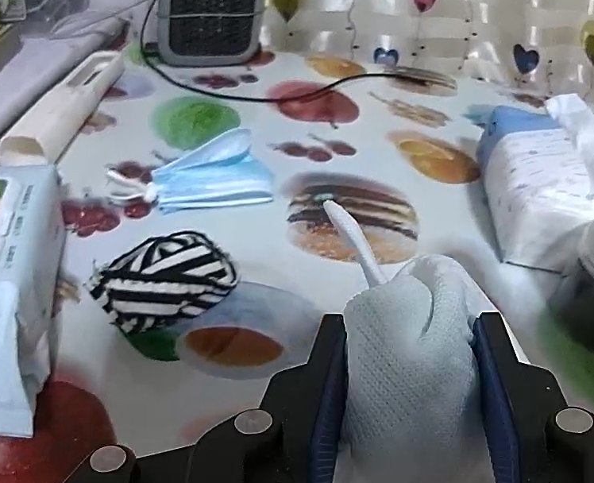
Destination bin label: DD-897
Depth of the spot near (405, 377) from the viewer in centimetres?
9.0cm.
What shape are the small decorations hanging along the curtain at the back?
Heart-shaped
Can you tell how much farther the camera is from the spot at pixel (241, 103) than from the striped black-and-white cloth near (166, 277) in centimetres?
22.8cm.
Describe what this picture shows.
A gripper holds a white fabric item above a table with a food-patterned cover, with a face mask, a striped cloth bundle and packs of tissues or wipes around it.
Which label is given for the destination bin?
DD-897
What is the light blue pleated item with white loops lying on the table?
A disposable face mask
